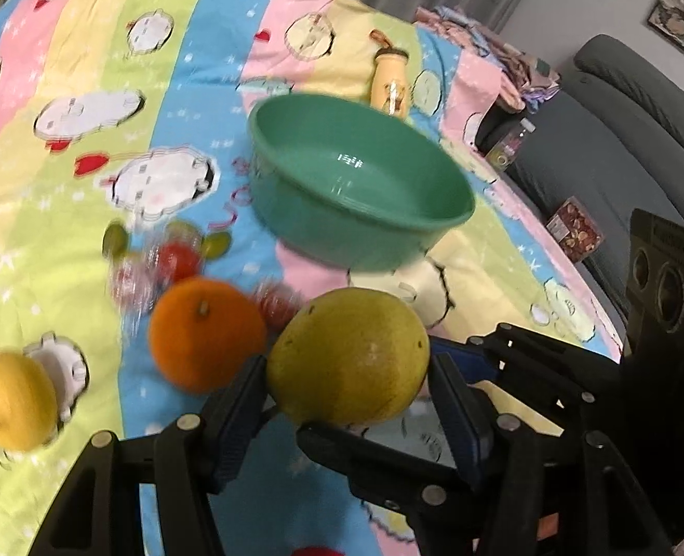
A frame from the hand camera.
Of the two, the surface at column 609, row 256 and the surface at column 408, row 135, which is closest to the camera? The surface at column 408, row 135
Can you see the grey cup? No
Locate a yellow-green pomelo and estimate the distance from the camera (millimeters). column 349, row 358, 102 mm
